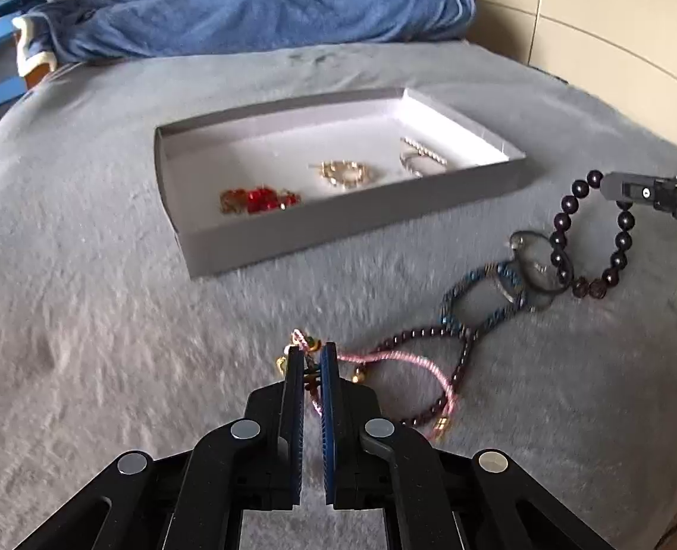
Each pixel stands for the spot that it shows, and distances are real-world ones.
Operator: How far are the point at 498,336 and the point at 22,343 from each other?
Robot: 28.7 cm
Operator: Which is further into the scene, the point at 558,437 or the point at 609,230?
Robot: the point at 609,230
Operator: How far is the point at 33,127 from where the picture was taken?
Robot: 38.7 cm
Operator: I want to know how far the point at 49,54 is from the camera.
Robot: 58.3 cm
